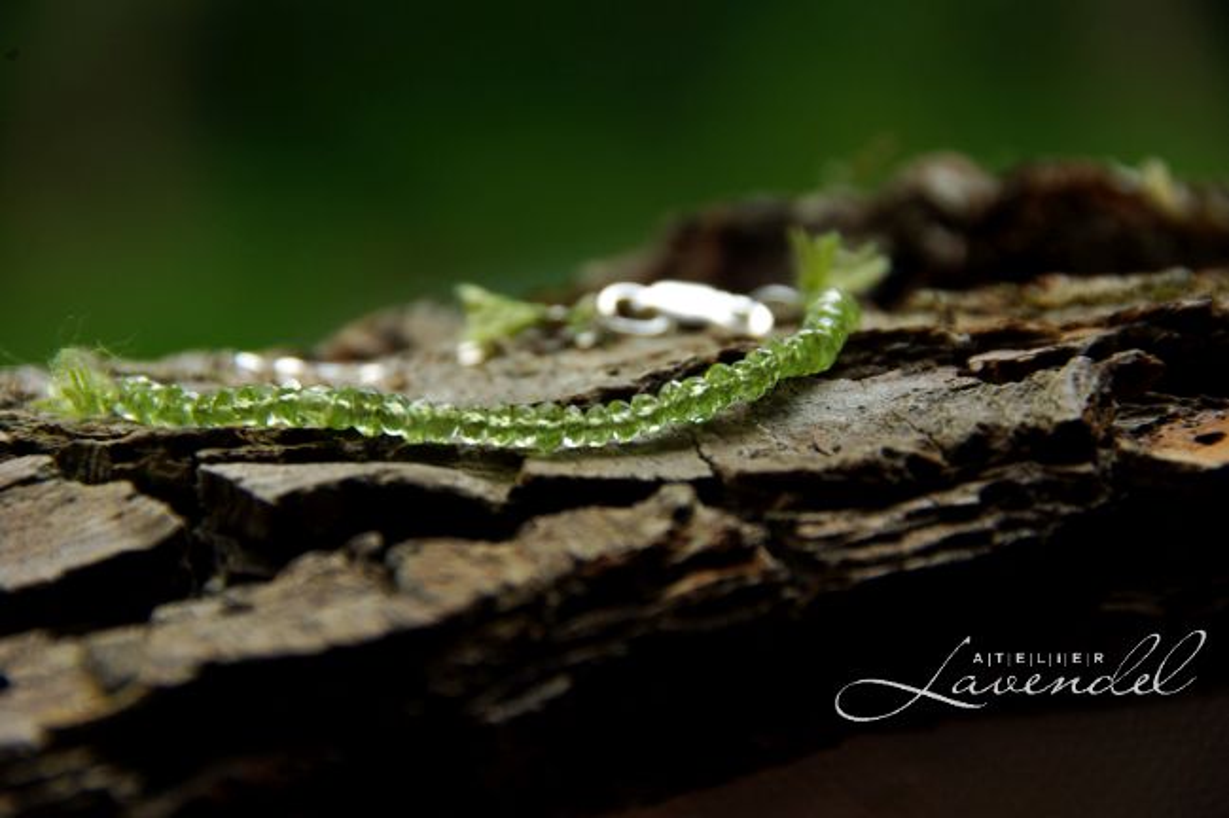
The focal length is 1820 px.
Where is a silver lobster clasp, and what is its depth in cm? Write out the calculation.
Location: (680, 309)
Edge pixels: (597, 303), (773, 317)
Size in pixels = √((773 - 597)² + (317 - 303)²) = 177 px
Actual size ≈ 1.7 cm
Distance = focal length × actual size / size in pixels = 1820 × 1.7 / 177 = 17.5 cm
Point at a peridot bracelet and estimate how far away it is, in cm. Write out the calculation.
Location: (502, 421)
Edge pixels: (48, 409), (843, 341)
Size in pixels = √((843 - 48)² + (409 - 341)²) = 798 px
Actual size ≈ 5.5 cm
Distance = focal length × actual size / size in pixels = 1820 × 5.5 / 798 = 12.5 cm
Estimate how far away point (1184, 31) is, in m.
0.221
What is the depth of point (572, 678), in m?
0.107
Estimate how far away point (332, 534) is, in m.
0.114
